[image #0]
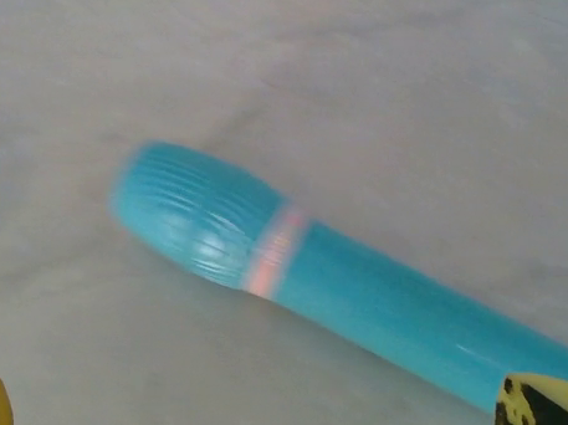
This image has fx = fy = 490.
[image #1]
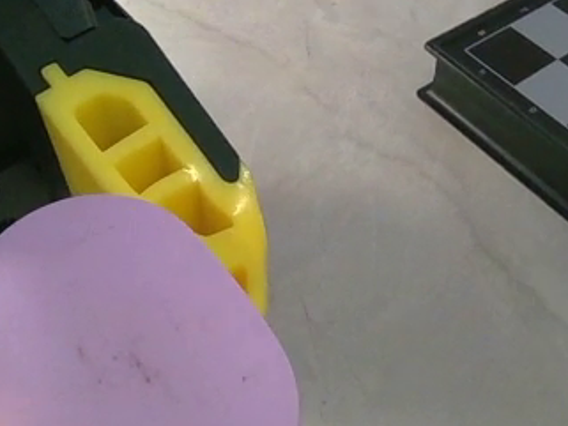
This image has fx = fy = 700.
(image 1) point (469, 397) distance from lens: 32.7 cm
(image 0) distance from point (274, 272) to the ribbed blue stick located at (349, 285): 2.5 cm
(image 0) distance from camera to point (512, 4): 30.9 cm
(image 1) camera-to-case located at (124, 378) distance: 9.9 cm
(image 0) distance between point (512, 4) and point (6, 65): 29.8 cm
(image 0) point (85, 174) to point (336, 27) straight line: 16.5 cm
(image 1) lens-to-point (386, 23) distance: 49.6 cm
